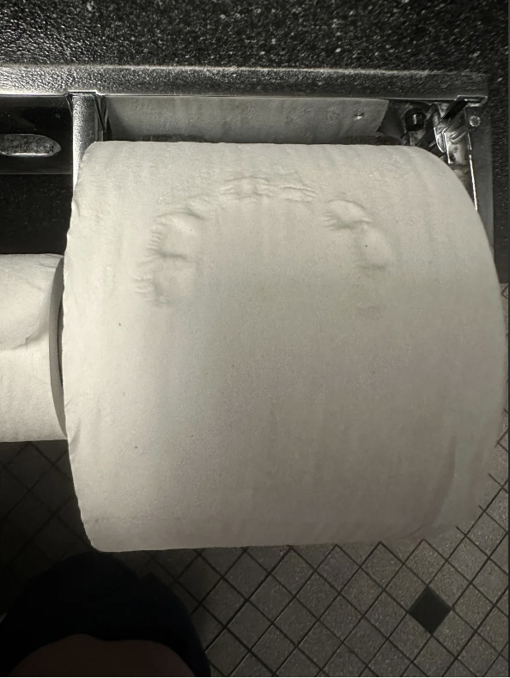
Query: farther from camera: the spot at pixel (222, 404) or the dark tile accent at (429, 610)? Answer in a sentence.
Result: That would be the dark tile accent at (429, 610).
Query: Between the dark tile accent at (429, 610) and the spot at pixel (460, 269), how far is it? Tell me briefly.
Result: ~68.6 cm
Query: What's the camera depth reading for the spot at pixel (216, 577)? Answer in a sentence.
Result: That's 88.4 cm.
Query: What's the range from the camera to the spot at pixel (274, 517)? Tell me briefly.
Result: Estimated at 40.0 cm.
